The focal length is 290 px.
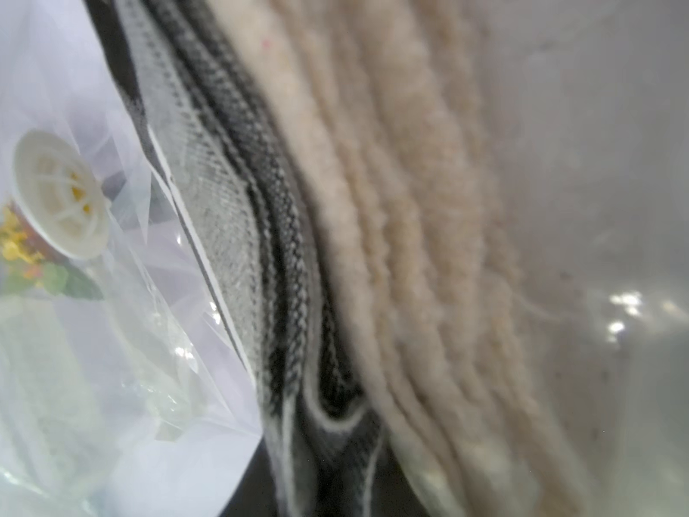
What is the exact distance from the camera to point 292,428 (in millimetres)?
58

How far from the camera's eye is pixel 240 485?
0.06 metres

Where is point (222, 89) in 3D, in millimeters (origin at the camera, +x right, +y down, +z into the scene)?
(-22, -29, 50)

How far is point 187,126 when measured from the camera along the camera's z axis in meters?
0.06

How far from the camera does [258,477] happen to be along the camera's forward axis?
0.06m

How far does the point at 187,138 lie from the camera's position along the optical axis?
0.191ft

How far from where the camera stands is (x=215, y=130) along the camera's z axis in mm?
52

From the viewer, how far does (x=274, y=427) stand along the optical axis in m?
0.06

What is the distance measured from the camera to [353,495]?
0.06 m

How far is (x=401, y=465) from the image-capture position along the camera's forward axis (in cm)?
6.9
